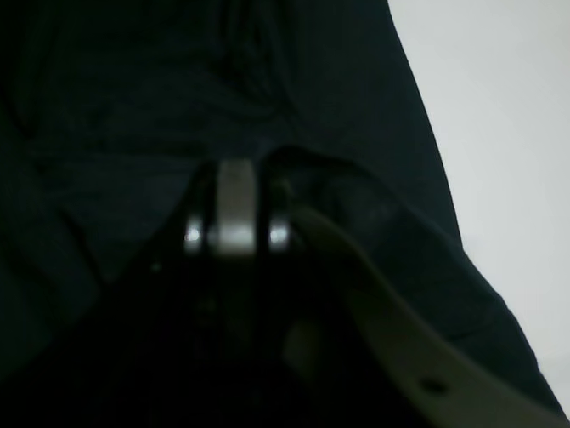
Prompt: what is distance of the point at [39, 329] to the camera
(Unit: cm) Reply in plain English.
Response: It's about 20.9 cm away.

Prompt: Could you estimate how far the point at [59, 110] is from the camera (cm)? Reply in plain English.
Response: Depth: 21.5 cm.

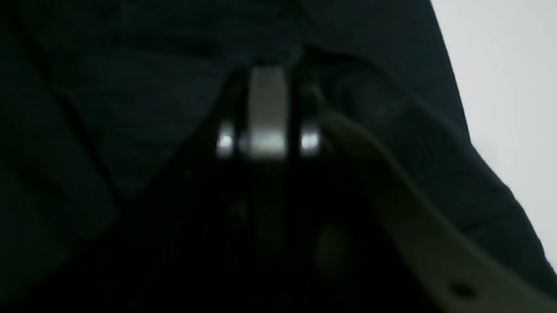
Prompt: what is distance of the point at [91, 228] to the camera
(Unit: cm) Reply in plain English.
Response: It's about 22.6 cm away.

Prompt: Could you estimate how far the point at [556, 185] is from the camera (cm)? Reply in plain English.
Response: Depth: 23.4 cm.

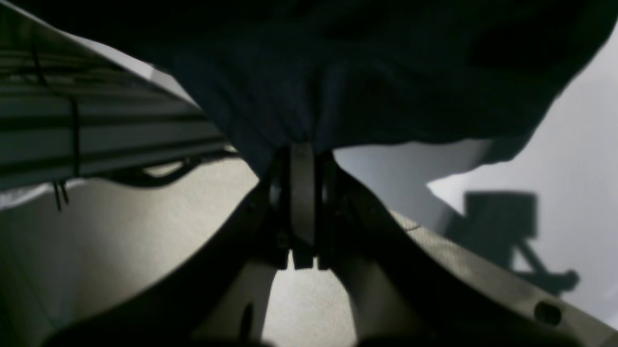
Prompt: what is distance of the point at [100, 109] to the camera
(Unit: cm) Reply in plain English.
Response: It's about 26.8 cm away.

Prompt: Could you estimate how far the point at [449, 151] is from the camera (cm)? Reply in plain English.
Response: Depth: 23.0 cm.

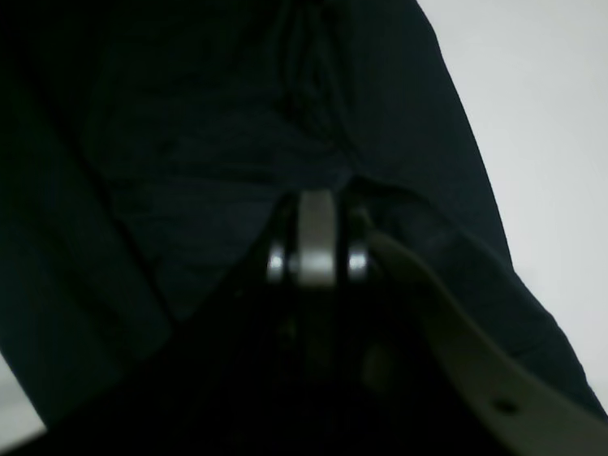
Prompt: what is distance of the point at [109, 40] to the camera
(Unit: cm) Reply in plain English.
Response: It's about 25.1 cm away.

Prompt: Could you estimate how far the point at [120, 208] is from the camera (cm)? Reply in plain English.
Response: Depth: 24.3 cm.

